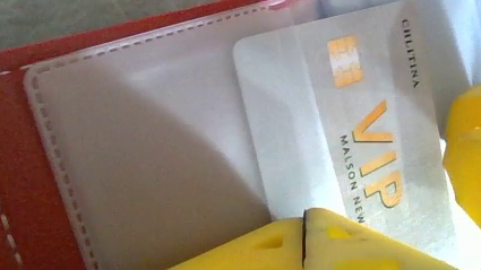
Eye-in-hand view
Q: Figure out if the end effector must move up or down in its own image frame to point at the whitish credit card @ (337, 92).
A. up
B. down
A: A
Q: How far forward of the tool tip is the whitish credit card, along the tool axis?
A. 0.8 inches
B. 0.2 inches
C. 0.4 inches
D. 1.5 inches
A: A
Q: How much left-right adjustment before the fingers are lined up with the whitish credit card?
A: 0.2 inches right.
